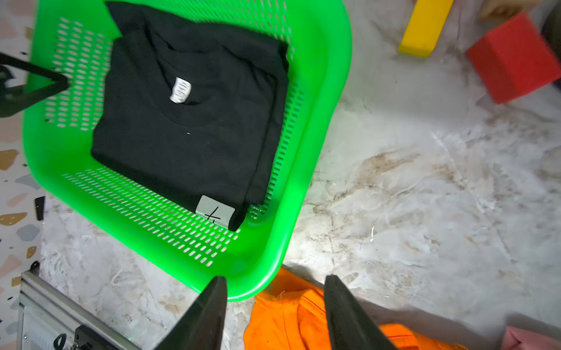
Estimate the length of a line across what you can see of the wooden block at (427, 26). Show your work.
True span ≈ 3.0 cm
Opposite edges: (410, 19), (440, 31)
Span in the image = √((440 - 410)² + (31 - 19)²) = 32 px
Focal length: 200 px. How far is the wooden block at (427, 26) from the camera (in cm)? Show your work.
Distance = focal length · true span / span in the image = 200 · 3.0 / 32 = 18.8 cm
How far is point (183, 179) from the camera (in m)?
0.260
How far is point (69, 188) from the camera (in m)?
0.252
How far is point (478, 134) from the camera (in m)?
0.193
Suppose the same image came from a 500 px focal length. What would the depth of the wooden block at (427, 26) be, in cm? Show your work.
Distance = focal length · true span / span in the image = 500 · 3.0 / 32 = 46.9 cm
